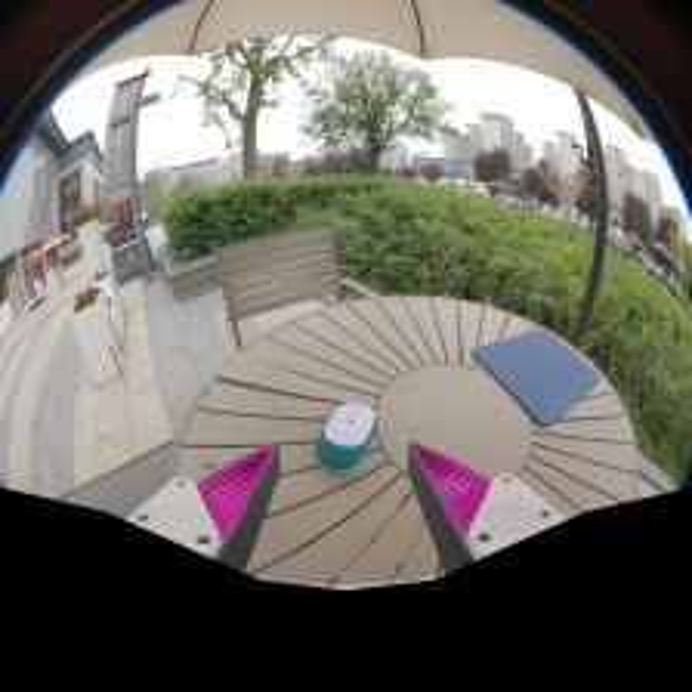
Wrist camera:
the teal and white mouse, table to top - 2.9cm.
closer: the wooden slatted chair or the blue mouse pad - The blue mouse pad.
